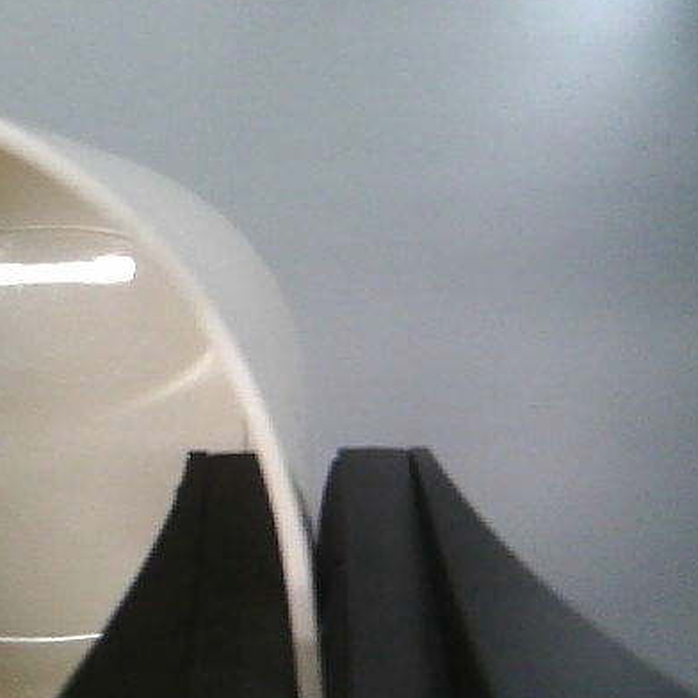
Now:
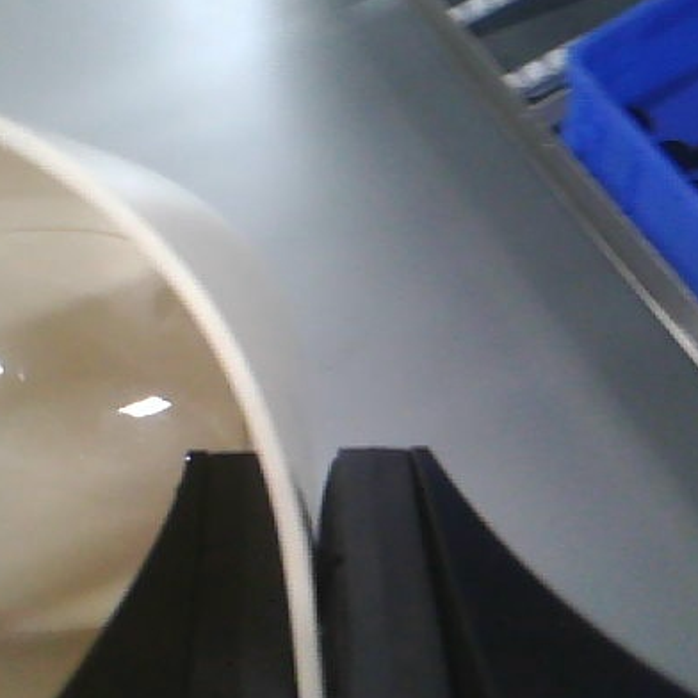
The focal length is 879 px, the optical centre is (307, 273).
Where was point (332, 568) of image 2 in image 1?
on the gripper
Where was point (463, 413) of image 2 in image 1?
[509, 261]
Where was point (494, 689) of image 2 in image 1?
on the gripper
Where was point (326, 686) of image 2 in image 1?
on the gripper
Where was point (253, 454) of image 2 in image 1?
on the gripper
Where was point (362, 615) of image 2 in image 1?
on the gripper
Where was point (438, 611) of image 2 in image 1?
on the gripper
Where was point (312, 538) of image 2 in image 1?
on the gripper
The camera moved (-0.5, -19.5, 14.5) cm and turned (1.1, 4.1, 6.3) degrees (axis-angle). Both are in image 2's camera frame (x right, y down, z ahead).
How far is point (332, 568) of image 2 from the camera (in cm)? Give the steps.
Same point in image 1: it moves with the camera, so can't triangulate
Depth: about 9.2 cm
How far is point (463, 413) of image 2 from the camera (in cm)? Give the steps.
Same point in image 1: (509, 261)
Lens distortion: small
With the camera's turn undone = (509, 261) rotated by (-1.1, -4.1, -6.3) degrees = (442, 260)
Parallax in y = 260 - 413 = -153 px
Pixels from centre = 260 - 273 = -13 px
Depth = (focal length * move down - pixels from centre * move ahead) / parallax = (879 * (-19.5) - (-13) * 14.5) / (-153) = (-17140.5 - (-188.5)) / (-153) = -16952 / (-153) = 110.8 cm
